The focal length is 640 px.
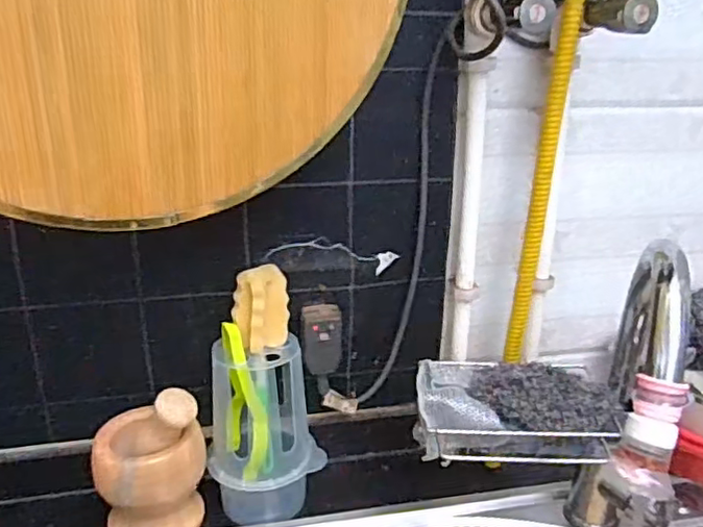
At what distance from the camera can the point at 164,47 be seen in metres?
0.462

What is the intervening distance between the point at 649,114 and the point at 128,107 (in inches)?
21.50

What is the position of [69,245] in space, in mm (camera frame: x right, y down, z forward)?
(-280, -18, 636)

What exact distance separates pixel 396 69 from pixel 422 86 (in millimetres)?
32

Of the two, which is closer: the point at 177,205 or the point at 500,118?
the point at 177,205

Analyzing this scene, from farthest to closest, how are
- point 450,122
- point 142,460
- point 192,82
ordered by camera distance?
point 450,122
point 142,460
point 192,82

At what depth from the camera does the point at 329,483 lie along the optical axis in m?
0.707

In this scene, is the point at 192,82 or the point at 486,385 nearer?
the point at 192,82

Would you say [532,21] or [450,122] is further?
[450,122]

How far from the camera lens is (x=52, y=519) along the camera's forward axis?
661mm

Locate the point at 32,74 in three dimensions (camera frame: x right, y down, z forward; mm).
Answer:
(-215, -128, 432)

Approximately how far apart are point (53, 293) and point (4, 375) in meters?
0.101

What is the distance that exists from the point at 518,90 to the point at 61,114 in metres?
0.437

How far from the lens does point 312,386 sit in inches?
27.61

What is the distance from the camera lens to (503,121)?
667 millimetres

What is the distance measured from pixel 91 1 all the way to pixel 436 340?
49.3 centimetres

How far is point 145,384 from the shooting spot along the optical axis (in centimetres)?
69.6

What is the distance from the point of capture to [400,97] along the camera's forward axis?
2.080 ft

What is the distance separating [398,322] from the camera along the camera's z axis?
722mm

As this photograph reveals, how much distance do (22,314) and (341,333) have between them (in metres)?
0.325

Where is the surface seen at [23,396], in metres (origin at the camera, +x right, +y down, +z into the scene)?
(-0.341, 0.138, 0.666)

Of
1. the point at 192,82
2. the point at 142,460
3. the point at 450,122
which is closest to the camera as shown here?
the point at 192,82

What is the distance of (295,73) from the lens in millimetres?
510
